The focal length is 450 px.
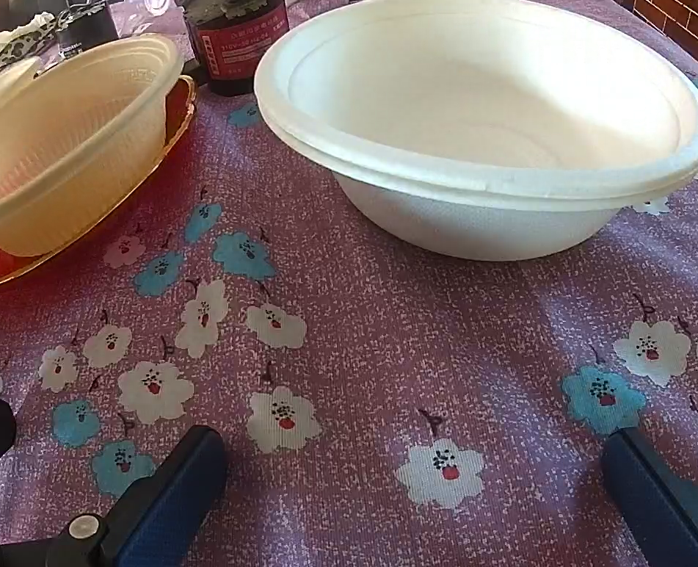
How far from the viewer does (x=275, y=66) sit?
13.2cm

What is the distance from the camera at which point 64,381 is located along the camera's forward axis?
13.5 cm

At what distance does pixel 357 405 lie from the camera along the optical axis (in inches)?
4.61

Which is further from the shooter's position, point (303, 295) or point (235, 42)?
point (235, 42)

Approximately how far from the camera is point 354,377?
12.2 cm

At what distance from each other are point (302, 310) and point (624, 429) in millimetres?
98

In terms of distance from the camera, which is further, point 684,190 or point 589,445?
point 684,190

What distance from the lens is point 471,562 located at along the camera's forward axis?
3.44 inches

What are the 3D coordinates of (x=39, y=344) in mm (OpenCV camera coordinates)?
(-124, 22, 146)

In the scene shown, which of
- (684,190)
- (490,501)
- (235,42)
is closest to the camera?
(490,501)

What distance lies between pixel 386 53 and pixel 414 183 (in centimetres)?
10.5

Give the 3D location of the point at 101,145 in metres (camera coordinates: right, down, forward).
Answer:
(-0.087, -0.047, 0.134)

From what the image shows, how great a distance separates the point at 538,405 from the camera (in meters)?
0.109

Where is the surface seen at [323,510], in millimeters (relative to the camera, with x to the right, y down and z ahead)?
(-8, 55, 101)

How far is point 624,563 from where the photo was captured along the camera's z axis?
0.257 feet

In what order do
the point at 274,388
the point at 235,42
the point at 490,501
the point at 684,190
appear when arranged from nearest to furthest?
1. the point at 490,501
2. the point at 274,388
3. the point at 684,190
4. the point at 235,42

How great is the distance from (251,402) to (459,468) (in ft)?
0.194

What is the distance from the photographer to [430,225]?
123mm

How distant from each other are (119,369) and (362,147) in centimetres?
10.6

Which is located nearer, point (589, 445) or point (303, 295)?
point (589, 445)

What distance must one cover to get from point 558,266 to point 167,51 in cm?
18.7

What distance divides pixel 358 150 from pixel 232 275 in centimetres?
7.2

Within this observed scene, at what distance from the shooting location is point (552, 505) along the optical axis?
0.092 metres
